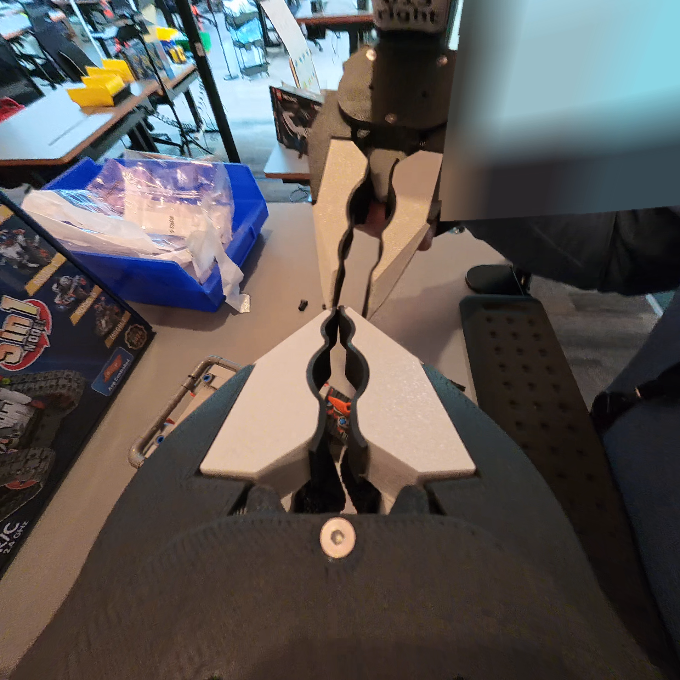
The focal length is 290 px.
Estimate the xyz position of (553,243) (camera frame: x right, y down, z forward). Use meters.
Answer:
(0.228, -0.103, 0.305)

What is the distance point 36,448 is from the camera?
10.20 inches

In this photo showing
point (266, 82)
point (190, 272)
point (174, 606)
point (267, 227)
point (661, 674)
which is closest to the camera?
point (174, 606)

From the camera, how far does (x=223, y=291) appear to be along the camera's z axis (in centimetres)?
37.9

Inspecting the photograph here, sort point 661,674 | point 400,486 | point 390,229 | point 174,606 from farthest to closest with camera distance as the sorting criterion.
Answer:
point 661,674, point 390,229, point 400,486, point 174,606

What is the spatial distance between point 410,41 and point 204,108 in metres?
4.111

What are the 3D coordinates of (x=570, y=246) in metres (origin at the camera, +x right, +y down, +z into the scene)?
(0.247, -0.100, 0.306)

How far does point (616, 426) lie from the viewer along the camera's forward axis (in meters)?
0.251

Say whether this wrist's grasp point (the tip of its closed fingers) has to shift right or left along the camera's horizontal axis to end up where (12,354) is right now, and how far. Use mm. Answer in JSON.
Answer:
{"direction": "left", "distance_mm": 273}

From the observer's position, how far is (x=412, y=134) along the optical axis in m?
0.163

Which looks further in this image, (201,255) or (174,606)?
(201,255)

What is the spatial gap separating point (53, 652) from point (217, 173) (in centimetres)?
39.4

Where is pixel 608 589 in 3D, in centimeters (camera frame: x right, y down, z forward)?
(19.4, 18.0, 20.6)

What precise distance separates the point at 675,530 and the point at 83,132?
8.493ft

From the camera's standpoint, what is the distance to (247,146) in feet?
10.050

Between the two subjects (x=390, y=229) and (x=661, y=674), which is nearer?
(x=390, y=229)

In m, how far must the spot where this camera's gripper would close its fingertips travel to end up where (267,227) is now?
0.413

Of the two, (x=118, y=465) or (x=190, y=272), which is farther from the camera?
(x=190, y=272)

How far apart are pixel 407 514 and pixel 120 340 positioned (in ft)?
1.266

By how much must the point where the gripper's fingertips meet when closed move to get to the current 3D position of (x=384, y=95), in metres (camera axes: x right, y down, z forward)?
(0.025, -0.124, 0.011)

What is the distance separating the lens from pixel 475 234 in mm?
315

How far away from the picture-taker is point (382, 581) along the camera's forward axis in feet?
0.145

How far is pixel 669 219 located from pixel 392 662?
1.314 feet

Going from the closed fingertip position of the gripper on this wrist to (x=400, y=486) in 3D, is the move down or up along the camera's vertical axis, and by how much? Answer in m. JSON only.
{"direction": "down", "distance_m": 0.049}

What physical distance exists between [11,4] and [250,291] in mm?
7234

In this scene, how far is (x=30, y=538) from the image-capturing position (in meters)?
0.258

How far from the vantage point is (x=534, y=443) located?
263 millimetres
